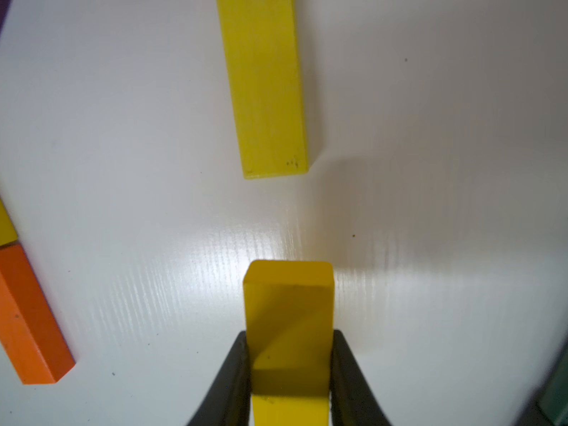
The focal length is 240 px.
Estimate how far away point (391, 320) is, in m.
0.136
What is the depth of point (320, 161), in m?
0.117
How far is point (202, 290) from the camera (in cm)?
14.2
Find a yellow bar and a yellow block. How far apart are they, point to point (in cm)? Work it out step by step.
Yellow bar: at (287, 289), depth: about 7.8 cm
Yellow block: at (256, 23), depth: about 8.9 cm
Gap in the image plane: about 9.0 cm
Depth gap = 8.9 - 7.8 = 1.1 cm
Straight-line distance = sqrt(gap in the image plane^2 + depth gap^2) = sqrt(9.0^2 + 1.1^2) = 9.1 cm
